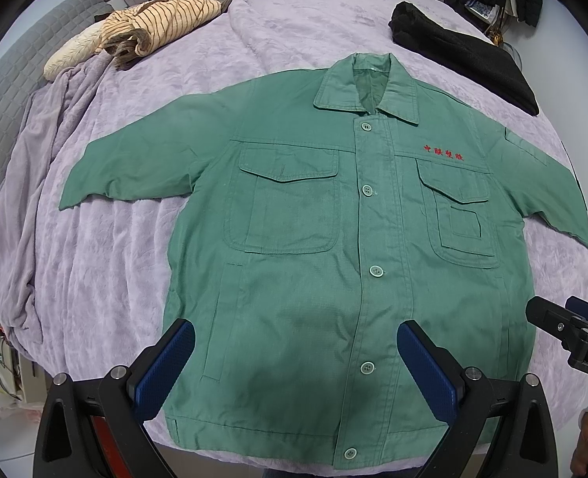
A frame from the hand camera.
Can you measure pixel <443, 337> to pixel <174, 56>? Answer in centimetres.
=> 83.3
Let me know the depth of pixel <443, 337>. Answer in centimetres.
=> 21.8
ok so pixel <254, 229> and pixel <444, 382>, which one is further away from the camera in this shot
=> pixel <254, 229>
